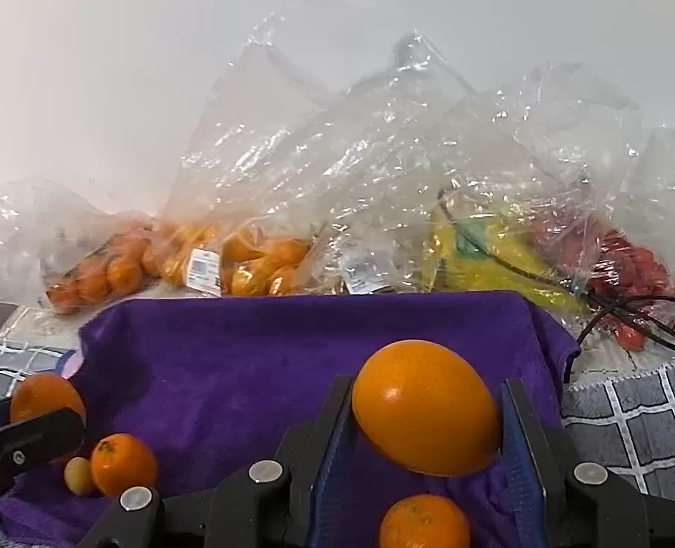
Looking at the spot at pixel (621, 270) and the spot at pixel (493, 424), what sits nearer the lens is the spot at pixel (493, 424).
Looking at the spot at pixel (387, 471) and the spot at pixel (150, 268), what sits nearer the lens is the spot at pixel (387, 471).
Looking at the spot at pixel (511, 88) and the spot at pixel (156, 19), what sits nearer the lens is the spot at pixel (511, 88).
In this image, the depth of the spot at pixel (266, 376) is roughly 31 centimetres.
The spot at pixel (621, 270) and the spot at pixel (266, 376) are 27 centimetres apart.
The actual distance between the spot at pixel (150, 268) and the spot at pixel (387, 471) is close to 34 centimetres.
